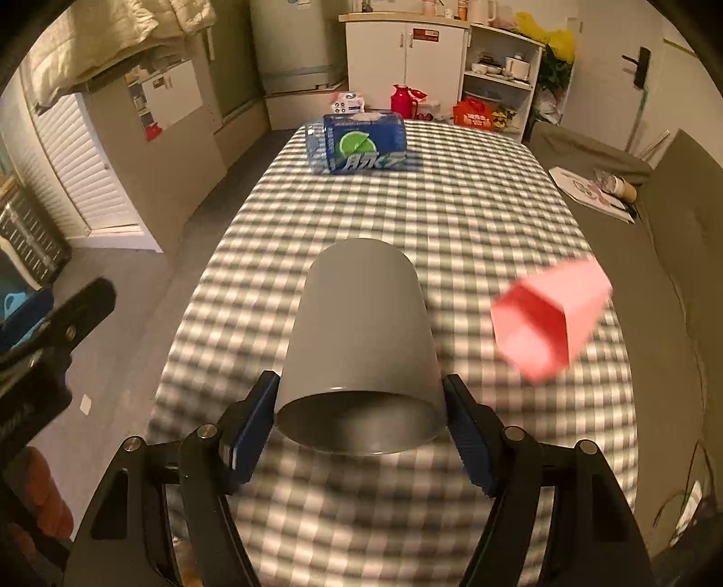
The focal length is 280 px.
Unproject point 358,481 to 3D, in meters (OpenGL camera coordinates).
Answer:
(-0.002, -0.104, -0.139)

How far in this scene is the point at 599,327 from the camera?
0.18 meters

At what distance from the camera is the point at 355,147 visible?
26.8 cm

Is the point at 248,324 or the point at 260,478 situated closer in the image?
the point at 260,478

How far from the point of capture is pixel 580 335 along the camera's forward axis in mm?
127

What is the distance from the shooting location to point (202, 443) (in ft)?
0.21

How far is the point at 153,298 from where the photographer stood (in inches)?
33.35

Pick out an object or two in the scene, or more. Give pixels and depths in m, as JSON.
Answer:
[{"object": "grey cup", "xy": [361, 342], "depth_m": 0.093}]

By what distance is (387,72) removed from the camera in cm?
127.3

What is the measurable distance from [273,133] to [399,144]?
177.2cm

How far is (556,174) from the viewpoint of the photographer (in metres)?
0.69

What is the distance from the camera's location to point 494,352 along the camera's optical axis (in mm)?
180

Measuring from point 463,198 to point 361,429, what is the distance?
255 millimetres

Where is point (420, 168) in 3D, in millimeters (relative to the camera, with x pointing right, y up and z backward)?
(72, 165, -310)

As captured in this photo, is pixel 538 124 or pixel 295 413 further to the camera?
pixel 538 124

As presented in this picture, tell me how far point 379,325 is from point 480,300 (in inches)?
5.35

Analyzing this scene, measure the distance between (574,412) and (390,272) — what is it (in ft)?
0.57

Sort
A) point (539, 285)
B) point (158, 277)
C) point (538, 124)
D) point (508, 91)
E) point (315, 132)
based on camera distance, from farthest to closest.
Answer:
point (508, 91)
point (158, 277)
point (538, 124)
point (315, 132)
point (539, 285)
